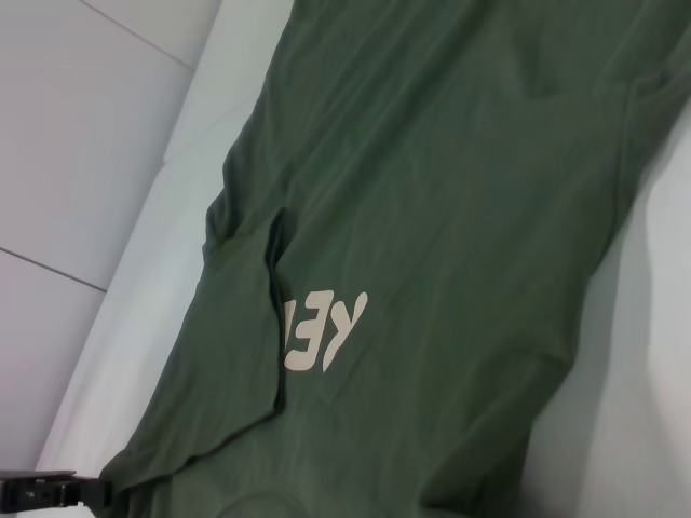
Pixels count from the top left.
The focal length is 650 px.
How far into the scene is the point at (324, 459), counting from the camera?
~34.4 centimetres.
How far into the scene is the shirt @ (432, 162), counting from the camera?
~38.2 centimetres.
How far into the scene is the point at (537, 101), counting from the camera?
~32.6 centimetres.
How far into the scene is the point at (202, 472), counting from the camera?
~45.0 centimetres.
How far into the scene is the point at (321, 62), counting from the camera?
~60.3 centimetres.
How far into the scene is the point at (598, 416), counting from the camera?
~24.0 centimetres.
